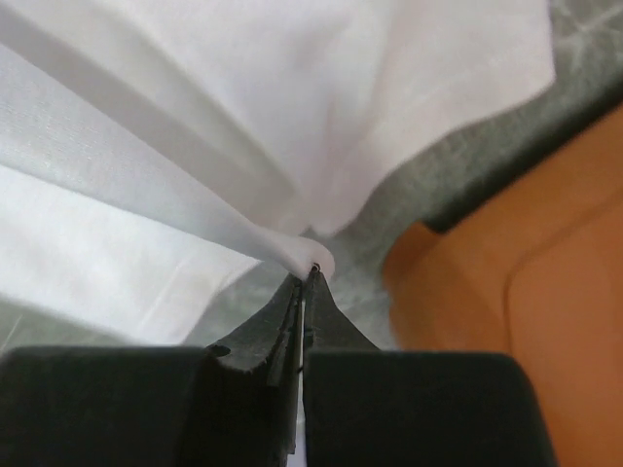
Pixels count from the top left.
shallower of the point at (x=134, y=125) and the point at (x=325, y=239) = point at (x=134, y=125)
straight-line distance the point at (x=591, y=88) to the point at (x=325, y=239) (cm) = 16.1
camera proximity the point at (x=591, y=88) vs the point at (x=565, y=27) = point at (x=565, y=27)
depth of the point at (x=591, y=406) (cm) = 13.6
camera depth of the point at (x=99, y=336) (cm) = 20.0
the point at (x=520, y=119) depth (from camera) (cm) = 19.7
true distance the point at (x=520, y=119) to the point at (x=565, y=27) (cm) = 4.4
